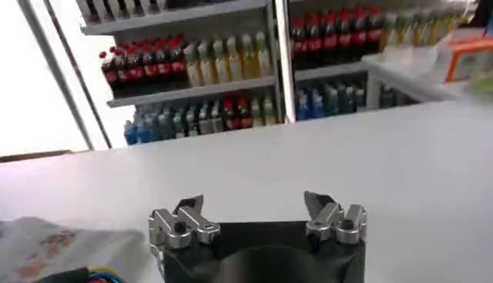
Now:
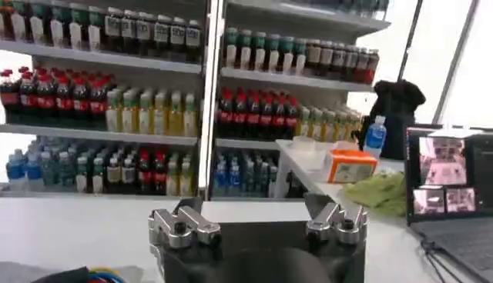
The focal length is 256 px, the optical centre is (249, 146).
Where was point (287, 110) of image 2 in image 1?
[369, 22]
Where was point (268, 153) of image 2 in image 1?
[349, 79]
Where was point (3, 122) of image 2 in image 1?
[111, 98]
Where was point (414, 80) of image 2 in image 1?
out of view
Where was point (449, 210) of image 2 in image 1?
out of view
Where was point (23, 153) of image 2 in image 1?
[132, 122]
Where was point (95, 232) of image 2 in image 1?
[229, 155]
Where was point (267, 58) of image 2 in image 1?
out of view
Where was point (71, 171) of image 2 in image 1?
[170, 130]
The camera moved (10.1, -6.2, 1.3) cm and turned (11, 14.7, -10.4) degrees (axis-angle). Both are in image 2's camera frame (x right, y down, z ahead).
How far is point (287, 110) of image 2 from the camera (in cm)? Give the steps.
Same point in image 1: (369, 22)
Lens distortion: small
With the camera's turn undone = (369, 22) rotated by (-11, -14.7, 10.4) degrees = (305, 100)
Parallax in x = 305 - 287 = 18 px
Pixels from centre = 305 - 249 = 56 px
Depth = (focal length · move right - pixels from centre · move ahead) / parallax = (256 · 10.1 - 56 · 1.3) / 18 = (2585.6 - 72.8) / 18 = 2512.8 / 18 = 139.6 cm
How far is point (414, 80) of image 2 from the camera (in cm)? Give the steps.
Same point in image 1: out of view, so can't triangulate
Depth ≈ 213.1 cm
